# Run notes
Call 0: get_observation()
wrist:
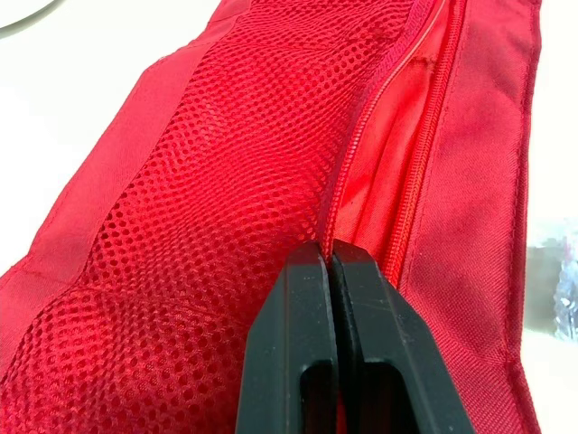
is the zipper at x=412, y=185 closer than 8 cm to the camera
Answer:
No.
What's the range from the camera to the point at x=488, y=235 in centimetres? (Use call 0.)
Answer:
11.8
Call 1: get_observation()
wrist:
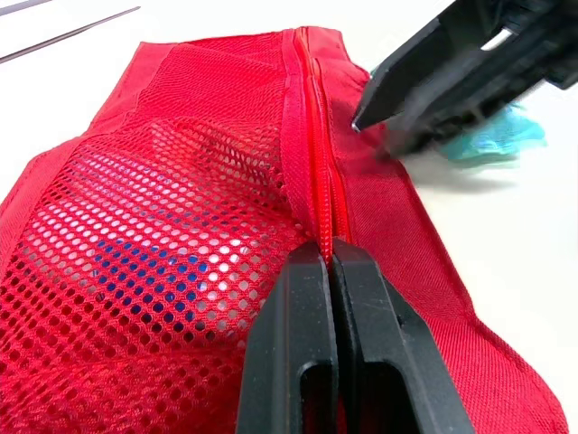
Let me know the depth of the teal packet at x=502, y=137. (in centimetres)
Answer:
15.6
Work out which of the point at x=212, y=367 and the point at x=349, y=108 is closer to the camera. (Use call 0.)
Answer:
point at x=212, y=367
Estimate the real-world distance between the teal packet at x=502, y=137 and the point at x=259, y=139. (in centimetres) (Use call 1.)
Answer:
10.7
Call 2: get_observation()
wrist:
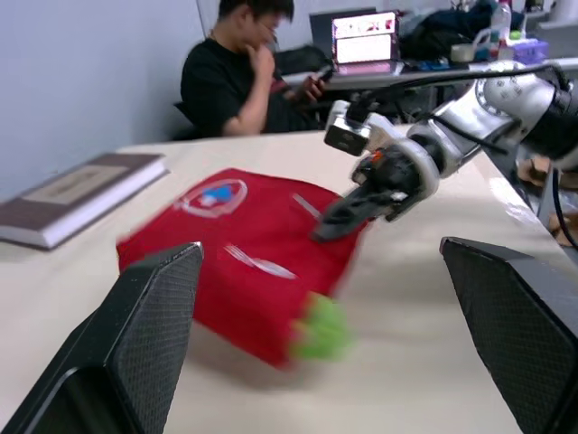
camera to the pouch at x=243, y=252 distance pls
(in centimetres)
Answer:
26.6
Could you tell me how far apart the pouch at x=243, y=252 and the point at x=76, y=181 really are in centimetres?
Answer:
49.9
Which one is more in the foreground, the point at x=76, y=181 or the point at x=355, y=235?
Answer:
point at x=355, y=235
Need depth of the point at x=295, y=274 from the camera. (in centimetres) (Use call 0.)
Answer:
7.3
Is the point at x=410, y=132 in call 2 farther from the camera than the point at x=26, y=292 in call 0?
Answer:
Yes.
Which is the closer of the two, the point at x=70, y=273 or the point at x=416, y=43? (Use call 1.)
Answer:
point at x=70, y=273
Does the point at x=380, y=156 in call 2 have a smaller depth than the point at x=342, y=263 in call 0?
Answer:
No.
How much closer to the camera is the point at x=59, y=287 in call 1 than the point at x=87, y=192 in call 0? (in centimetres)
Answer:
3.3
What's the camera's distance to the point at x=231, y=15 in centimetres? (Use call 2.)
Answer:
97.2
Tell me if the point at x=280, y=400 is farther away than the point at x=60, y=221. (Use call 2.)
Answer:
No.
